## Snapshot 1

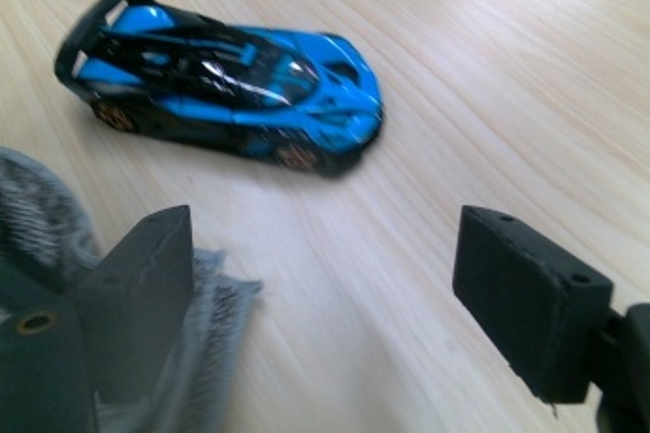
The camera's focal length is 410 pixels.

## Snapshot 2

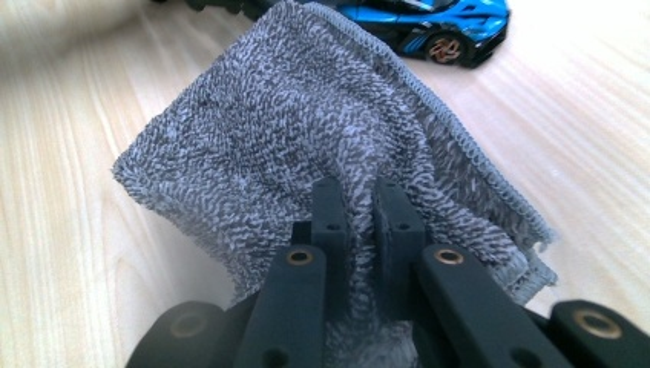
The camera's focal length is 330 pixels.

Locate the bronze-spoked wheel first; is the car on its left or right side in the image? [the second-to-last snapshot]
right
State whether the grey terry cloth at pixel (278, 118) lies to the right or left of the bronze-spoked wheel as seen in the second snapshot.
left
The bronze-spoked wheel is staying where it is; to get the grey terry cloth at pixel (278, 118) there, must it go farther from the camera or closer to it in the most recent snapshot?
farther
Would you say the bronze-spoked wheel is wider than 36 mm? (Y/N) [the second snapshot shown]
N
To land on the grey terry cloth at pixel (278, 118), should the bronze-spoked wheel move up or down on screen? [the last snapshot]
down
